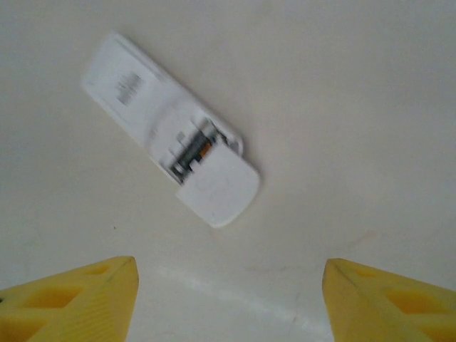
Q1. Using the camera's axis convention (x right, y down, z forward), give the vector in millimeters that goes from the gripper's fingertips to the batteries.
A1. (-26, -47, 100)

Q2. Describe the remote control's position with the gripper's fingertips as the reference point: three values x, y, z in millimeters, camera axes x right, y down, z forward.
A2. (-66, -86, 113)

